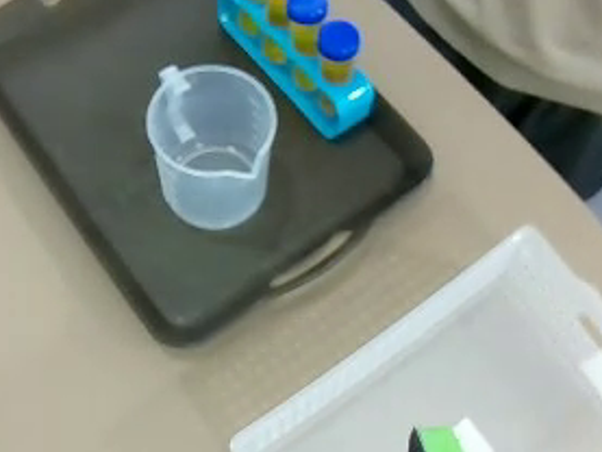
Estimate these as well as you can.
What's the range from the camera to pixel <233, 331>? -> approximately 63 centimetres
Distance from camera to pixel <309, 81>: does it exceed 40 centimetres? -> yes
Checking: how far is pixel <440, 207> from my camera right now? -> approximately 69 centimetres
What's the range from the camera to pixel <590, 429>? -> approximately 62 centimetres
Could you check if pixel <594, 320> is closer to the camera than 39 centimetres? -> no
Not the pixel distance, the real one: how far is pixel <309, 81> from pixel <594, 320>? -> approximately 31 centimetres
